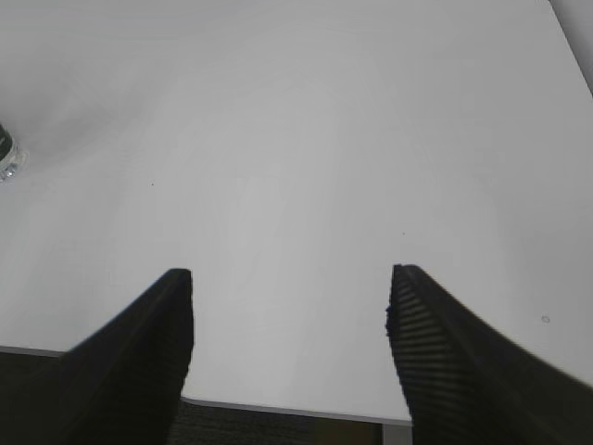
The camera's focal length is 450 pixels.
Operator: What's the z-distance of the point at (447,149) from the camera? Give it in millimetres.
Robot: 467mm
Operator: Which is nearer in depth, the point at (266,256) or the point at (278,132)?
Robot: the point at (266,256)
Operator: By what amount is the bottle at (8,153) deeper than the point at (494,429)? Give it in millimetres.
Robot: 352mm
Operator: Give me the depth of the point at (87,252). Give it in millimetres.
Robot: 390mm
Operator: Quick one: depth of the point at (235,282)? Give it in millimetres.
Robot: 376mm
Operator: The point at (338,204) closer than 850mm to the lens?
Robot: yes
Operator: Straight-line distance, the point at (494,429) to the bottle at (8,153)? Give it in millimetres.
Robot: 463mm
